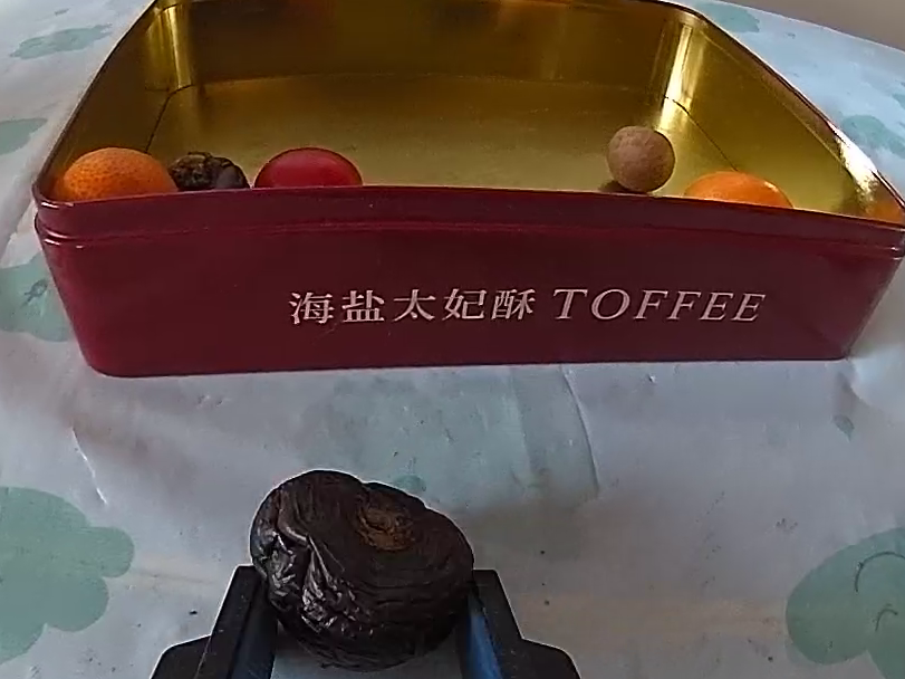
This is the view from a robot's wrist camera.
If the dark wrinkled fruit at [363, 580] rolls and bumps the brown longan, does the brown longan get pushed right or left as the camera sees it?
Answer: right
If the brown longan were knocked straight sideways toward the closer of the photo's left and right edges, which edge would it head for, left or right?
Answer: right
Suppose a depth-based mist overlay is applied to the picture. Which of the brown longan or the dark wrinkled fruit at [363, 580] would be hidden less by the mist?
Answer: the dark wrinkled fruit
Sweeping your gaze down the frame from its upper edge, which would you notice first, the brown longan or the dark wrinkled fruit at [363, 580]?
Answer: the brown longan
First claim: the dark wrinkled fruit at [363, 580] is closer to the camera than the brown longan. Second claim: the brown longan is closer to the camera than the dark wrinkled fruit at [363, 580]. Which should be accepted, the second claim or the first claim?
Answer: the first claim
